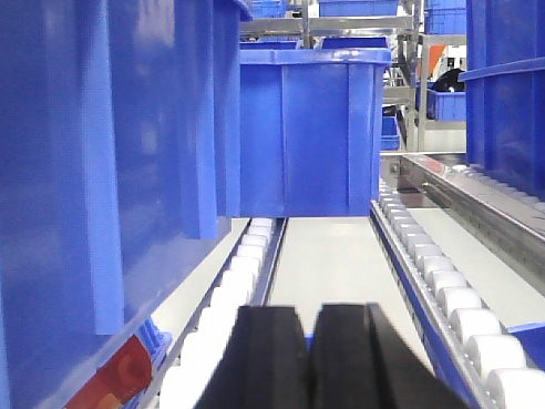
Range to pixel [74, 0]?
about 19.7 cm
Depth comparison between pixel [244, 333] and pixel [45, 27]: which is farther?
pixel [45, 27]
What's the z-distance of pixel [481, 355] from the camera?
about 29.9 cm
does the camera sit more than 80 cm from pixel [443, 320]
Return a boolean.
false
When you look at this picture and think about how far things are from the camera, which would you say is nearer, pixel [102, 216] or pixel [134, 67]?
pixel [102, 216]
